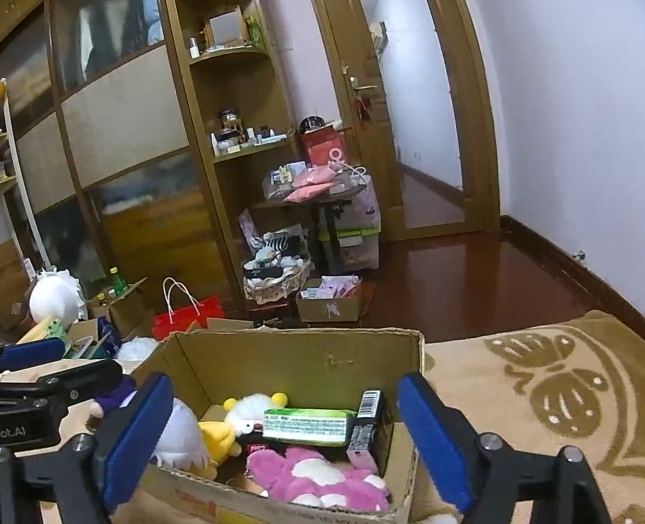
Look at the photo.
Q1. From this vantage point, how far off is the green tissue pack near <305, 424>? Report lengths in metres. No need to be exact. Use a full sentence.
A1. The range from the camera to the green tissue pack near <305, 424> is 0.23 metres.

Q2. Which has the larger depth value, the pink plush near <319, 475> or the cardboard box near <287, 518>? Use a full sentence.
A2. Checking the pink plush near <319, 475> against the cardboard box near <287, 518>, the farther from the camera turns out to be the pink plush.

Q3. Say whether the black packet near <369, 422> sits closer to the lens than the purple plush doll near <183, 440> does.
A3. no

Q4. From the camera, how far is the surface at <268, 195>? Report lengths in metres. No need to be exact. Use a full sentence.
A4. From the viewpoint of this photo, the surface at <268, 195> is 1.28 metres away.

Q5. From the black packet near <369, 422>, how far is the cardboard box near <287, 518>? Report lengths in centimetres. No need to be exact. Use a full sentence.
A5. Measured in 3D, the distance from the black packet near <369, 422> to the cardboard box near <287, 518> is 11 centimetres.

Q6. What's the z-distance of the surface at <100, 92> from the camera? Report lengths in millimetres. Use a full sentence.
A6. The z-distance from the camera to the surface at <100, 92> is 1031 millimetres.

